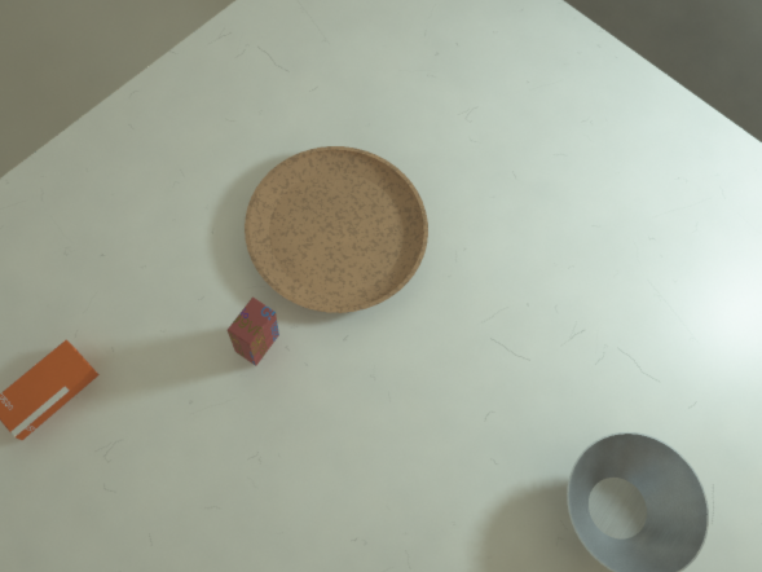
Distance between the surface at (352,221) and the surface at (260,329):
128 mm
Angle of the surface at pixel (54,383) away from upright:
90°
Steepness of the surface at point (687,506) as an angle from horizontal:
56°
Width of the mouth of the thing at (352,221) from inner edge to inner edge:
129 mm
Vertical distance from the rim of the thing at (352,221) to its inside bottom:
10 mm
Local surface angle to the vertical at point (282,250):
90°
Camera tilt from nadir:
21°
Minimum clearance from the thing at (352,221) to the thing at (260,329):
22 mm
